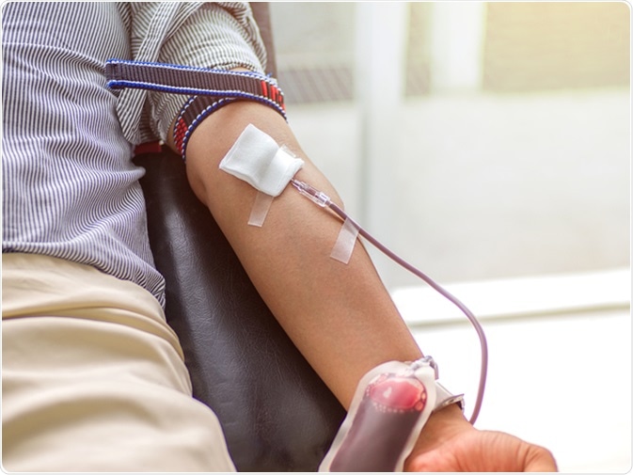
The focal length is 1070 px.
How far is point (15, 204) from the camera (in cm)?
75.6
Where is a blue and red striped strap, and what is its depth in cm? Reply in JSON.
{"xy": [197, 87], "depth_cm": 87.7}
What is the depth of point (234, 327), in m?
0.810
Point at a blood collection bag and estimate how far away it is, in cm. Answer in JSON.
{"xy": [384, 419], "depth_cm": 74.6}
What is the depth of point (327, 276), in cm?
81.9
